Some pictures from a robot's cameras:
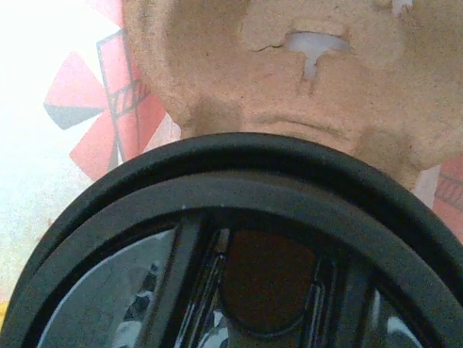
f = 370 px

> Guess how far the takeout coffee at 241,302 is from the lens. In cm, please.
6.7 cm.
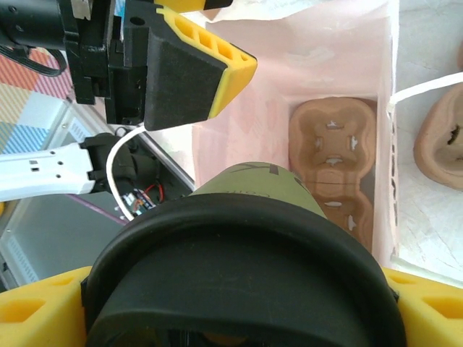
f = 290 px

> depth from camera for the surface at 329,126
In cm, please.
37.6 cm.
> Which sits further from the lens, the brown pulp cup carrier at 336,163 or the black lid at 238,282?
The brown pulp cup carrier.
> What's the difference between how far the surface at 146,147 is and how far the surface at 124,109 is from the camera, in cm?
37.5 cm.
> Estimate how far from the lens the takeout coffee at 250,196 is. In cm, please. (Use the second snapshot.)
6.9 cm.
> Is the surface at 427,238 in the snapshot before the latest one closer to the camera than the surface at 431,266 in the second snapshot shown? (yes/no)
Yes.
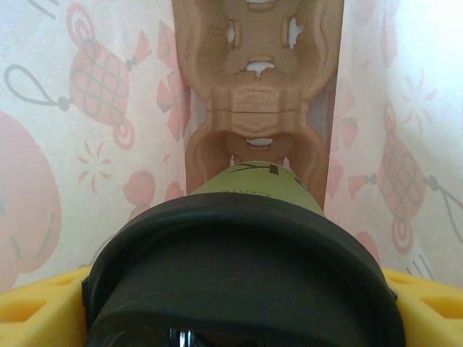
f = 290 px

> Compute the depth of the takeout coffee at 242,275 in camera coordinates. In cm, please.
5.7 cm.
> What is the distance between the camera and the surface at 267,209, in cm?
6.5 cm.
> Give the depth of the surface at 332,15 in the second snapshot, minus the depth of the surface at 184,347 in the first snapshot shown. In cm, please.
10.6 cm.
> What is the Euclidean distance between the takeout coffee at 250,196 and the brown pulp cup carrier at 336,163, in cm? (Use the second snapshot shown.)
33.0 cm.
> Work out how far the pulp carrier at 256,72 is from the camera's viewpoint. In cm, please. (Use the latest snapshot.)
22.9 cm.
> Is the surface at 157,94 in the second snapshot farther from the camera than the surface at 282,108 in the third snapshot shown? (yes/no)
No.
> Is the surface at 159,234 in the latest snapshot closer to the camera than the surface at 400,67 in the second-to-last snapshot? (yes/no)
Yes.
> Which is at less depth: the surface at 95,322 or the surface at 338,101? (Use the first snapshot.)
The surface at 95,322.
